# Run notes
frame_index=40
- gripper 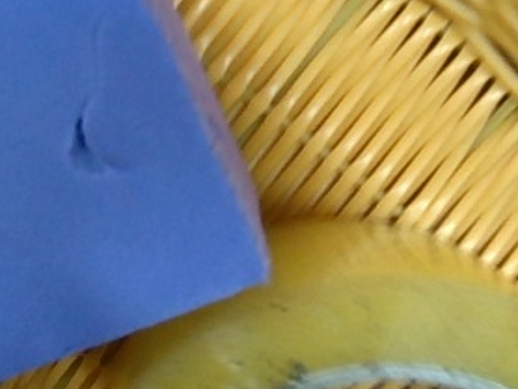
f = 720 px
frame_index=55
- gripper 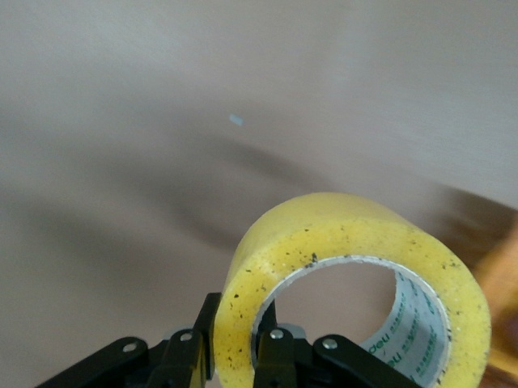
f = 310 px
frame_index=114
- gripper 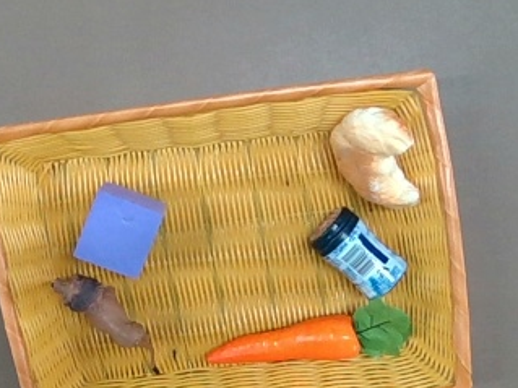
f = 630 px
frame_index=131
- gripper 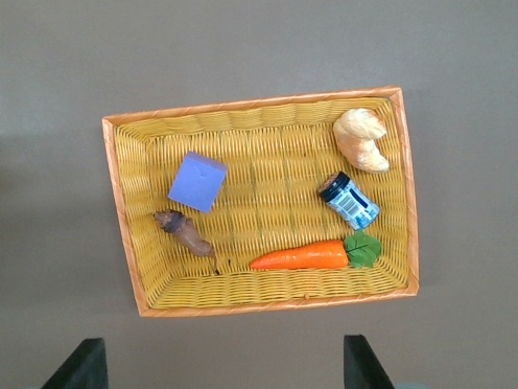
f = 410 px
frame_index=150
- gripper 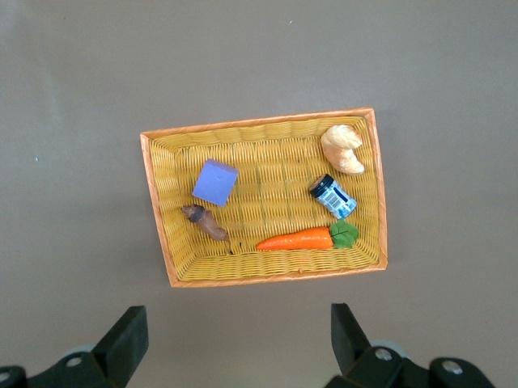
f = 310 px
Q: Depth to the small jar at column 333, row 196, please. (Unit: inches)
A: The camera is 21.5 in from the small jar at column 333, row 196.
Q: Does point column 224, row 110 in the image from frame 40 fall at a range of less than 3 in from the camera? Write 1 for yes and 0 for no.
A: 0
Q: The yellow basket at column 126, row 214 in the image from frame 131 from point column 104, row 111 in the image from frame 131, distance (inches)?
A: 6.5 in
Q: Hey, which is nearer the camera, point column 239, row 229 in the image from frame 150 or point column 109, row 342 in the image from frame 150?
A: It looks like point column 109, row 342 in the image from frame 150 is nearer.
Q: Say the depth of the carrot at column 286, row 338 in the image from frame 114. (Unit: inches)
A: It's roughly 22.6 in from the lens.
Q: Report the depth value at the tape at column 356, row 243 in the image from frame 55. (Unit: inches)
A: About 4.4 in from the camera.
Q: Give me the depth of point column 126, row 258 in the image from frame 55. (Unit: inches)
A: Close to 14.4 in.
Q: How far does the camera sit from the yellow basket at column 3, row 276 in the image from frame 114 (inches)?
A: It's about 20.3 in away.
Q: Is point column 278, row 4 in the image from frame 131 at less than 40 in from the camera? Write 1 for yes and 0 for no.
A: 1
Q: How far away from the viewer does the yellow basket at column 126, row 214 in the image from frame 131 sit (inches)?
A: 21.2 in from the camera.
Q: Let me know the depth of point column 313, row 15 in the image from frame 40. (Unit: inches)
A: That's 6.0 in.
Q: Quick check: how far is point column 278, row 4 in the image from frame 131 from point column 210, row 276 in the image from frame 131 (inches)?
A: 15.9 in
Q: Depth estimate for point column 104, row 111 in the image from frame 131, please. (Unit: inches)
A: The depth is 23.1 in.
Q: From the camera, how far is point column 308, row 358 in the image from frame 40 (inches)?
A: Maybe 4.4 in.
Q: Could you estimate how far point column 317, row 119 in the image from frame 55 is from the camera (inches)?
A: Approximately 11.7 in.
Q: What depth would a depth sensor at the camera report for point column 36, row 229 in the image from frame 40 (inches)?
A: Depth: 3.7 in.
